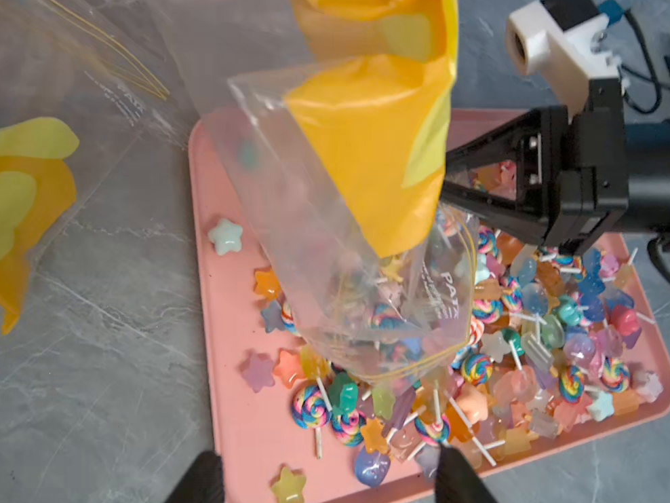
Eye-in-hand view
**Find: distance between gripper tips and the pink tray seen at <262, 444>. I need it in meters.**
Looks like 0.206m.

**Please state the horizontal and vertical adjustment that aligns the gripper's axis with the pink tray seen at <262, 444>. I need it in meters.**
You'd move 0.043m left and 0.155m down.

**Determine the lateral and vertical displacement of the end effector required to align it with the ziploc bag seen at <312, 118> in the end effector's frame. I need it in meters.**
Move the gripper 0.005m left and 0.054m up.

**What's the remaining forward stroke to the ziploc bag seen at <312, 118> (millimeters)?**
Around 59mm forward.

